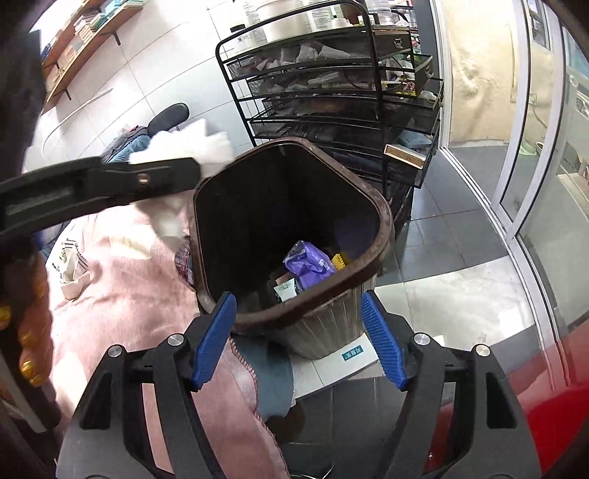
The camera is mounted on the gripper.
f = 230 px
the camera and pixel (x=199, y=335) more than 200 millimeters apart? No.
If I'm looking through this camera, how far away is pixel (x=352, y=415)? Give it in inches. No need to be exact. The depth is 21 inches.
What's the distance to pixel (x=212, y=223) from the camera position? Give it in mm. I'd estimate 346 millimeters.
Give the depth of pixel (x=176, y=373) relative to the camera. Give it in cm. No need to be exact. That's 6 centimeters.
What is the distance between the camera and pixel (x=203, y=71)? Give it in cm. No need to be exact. Estimated at 91 centimeters.
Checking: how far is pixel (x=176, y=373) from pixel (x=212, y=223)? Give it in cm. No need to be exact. I get 31 centimeters.
